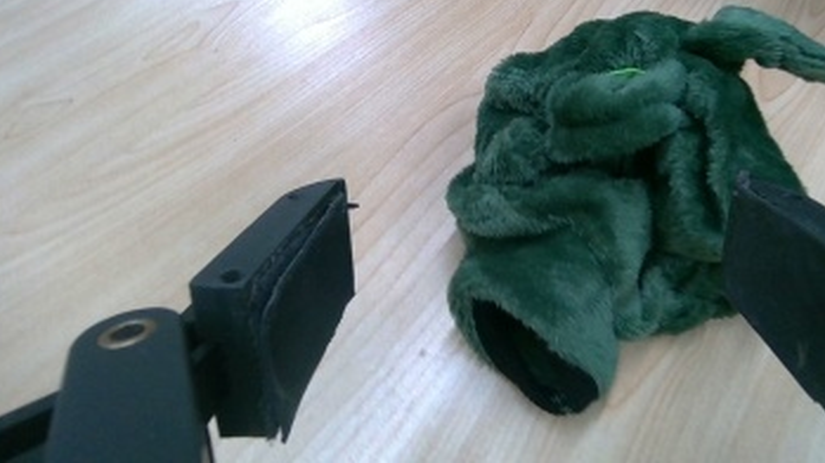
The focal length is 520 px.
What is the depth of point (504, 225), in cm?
17.5
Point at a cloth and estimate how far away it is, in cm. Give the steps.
Position in the image: (627, 204)
Edges: (507, 377), (712, 17)
Span in pixels = √((712 - 507)² + (377 - 17)²) = 414 px
Physical span ≈ 13.7 cm
Distance = focal length · physical span / span in pixels = 520 · 13.7 / 414 = 17.2 cm
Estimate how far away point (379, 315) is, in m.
0.196
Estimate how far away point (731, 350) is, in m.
0.193
